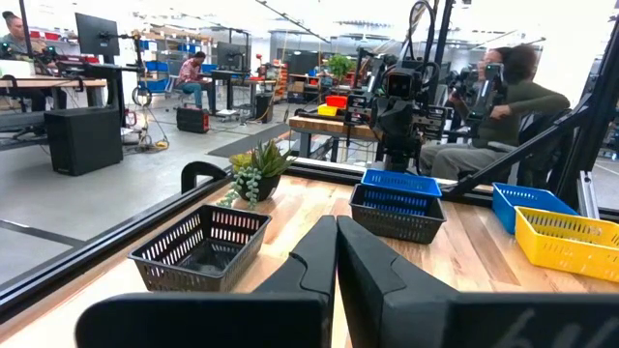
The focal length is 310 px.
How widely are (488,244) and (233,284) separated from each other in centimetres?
43.2

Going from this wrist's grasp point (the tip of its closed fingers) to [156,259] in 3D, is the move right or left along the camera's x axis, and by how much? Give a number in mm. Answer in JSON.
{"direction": "left", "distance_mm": 192}

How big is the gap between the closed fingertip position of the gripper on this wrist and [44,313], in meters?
0.337

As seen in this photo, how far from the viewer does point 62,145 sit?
2481mm

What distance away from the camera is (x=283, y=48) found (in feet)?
13.767

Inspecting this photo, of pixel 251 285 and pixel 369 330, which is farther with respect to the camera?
pixel 251 285

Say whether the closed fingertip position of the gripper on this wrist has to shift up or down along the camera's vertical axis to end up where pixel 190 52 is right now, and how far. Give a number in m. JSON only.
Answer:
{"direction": "up", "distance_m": 1.676}

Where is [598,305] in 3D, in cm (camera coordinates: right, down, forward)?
(3.2, 1.5, 3.5)

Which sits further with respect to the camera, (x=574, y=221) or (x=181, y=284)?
(x=574, y=221)

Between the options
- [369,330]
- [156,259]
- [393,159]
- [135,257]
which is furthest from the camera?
[393,159]

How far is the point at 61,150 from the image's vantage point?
8.197ft

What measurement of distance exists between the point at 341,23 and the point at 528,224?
3.955 metres

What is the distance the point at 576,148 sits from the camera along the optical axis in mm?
634

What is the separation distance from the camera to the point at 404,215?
491 mm

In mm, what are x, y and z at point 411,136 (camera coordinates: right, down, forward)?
(224, -90, 703)

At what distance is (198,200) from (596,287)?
64.0 centimetres

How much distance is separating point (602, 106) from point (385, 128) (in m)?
0.414

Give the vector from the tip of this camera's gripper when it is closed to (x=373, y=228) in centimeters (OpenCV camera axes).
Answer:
(9.3, 6.7, 40.9)

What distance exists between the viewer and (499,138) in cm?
155.8

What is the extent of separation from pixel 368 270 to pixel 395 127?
0.628 m

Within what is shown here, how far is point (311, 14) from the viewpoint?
3.943 metres

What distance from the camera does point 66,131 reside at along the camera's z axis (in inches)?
96.02

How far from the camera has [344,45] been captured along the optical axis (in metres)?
4.011

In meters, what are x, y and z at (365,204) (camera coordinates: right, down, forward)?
(0.106, 0.055, 0.621)

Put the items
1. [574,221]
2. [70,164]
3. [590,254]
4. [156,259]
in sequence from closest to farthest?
1. [156,259]
2. [590,254]
3. [574,221]
4. [70,164]

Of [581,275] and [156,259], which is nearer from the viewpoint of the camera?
[156,259]

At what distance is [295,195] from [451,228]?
1.028 ft
